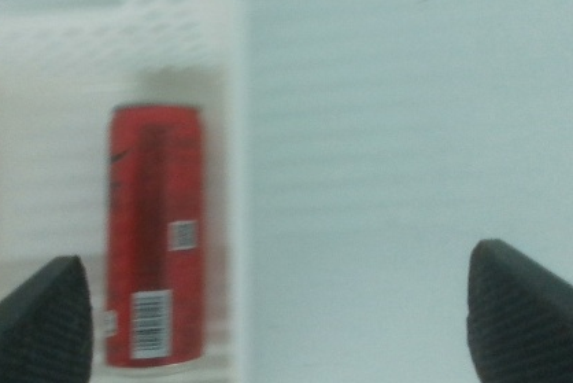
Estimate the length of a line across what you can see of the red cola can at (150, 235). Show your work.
True size ≈ 4.8 cm
Opposite edges: (109, 235), (202, 236)
Apparent size = √((202 - 109)² + (236 - 235)²) = 93 px
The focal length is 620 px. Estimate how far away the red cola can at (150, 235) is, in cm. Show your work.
Depth = focal length · true size / apparent size = 620 · 4.8 / 93 = 32.0 cm
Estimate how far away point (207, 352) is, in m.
0.384
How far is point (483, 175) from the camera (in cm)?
39.9
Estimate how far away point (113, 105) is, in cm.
38.7
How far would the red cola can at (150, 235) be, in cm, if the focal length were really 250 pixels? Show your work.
Depth = focal length · true size / apparent size = 250 · 4.8 / 93 = 12.9 cm
